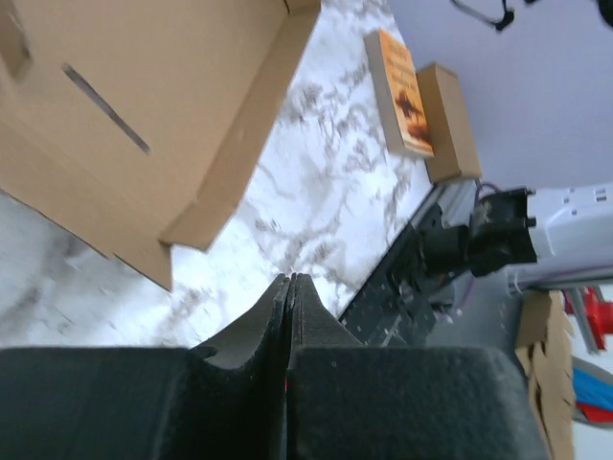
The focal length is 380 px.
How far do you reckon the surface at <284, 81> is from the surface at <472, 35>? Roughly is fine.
0.52 m
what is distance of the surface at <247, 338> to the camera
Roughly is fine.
0.08 m
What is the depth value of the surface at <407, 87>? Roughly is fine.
0.56 m
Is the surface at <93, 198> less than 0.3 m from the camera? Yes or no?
Yes
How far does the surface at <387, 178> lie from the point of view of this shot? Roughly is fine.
0.51 m
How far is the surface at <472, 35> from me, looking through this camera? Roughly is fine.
0.62 m
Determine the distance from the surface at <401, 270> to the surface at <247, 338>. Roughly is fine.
0.41 m
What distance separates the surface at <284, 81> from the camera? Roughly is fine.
0.25 m
